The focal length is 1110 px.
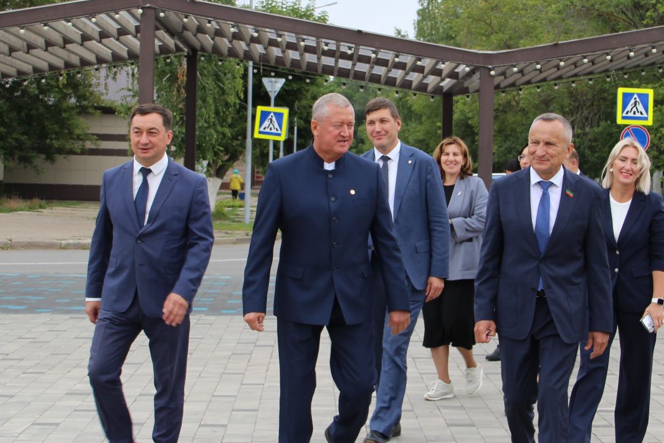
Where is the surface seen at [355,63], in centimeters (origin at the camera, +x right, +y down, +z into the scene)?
(32, -214, 1502)

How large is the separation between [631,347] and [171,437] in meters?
2.69

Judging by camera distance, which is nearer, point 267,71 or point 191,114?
point 191,114

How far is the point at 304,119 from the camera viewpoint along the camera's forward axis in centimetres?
4762

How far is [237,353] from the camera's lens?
33.4ft

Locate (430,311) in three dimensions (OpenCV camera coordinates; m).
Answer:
(0.67, 0.62, 7.58)

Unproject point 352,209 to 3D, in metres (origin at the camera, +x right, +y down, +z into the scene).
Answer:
(0.10, -0.06, 5.25)

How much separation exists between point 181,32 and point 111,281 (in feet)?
28.6

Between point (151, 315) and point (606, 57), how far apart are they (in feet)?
32.2

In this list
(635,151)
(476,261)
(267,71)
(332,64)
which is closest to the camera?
(635,151)

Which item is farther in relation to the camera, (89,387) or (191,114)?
(191,114)

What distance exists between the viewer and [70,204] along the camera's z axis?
143 feet

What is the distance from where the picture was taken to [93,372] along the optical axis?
565 cm

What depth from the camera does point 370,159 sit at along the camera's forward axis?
5.81m

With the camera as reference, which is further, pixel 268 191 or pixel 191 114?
pixel 191 114

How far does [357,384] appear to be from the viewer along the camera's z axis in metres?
5.25

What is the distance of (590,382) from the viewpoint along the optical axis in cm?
613

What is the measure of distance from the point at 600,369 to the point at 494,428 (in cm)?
131

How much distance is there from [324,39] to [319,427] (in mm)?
5885

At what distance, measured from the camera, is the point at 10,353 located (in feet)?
32.7

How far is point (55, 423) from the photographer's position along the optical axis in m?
7.17

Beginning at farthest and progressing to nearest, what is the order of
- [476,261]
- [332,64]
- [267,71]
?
[267,71] → [332,64] → [476,261]

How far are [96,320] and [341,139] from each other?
1668mm
